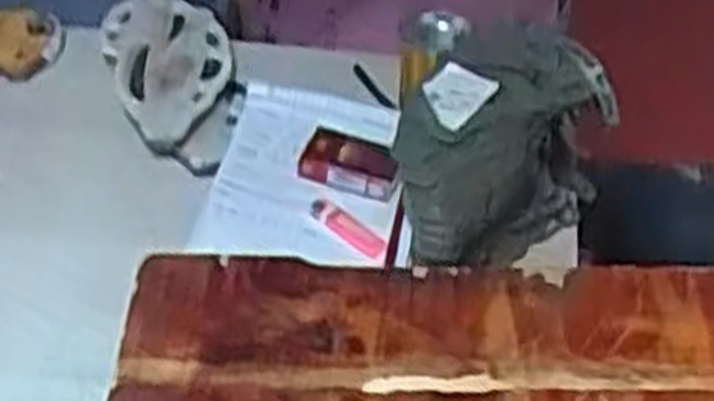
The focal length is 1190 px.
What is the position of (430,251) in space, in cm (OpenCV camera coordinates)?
(6.1, 4.2, 98.1)

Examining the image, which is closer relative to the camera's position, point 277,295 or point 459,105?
point 277,295

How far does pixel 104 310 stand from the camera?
0.986 metres

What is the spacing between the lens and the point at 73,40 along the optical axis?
1.282 meters

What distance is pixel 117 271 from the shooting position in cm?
102.1

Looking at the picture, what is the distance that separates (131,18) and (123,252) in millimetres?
330

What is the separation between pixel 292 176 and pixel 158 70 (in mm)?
210

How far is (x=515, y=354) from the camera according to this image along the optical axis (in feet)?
2.539

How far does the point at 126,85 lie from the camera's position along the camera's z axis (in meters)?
1.213

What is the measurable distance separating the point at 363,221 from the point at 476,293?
12.00 inches

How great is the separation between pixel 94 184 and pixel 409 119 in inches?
13.36

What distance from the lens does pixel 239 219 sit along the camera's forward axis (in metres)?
1.105

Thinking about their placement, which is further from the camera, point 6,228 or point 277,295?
point 6,228

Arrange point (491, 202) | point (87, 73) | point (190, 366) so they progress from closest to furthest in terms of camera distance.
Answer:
point (190, 366) < point (491, 202) < point (87, 73)

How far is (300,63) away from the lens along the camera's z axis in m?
1.248

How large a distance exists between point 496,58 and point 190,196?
0.317 metres

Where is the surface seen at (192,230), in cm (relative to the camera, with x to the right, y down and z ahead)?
(-15.4, 2.8, 110.7)

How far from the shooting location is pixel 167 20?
1.301 m

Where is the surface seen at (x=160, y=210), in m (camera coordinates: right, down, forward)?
(-0.183, 0.009, 1.107)

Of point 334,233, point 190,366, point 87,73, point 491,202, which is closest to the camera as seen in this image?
point 190,366

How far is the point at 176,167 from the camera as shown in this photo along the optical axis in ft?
3.728
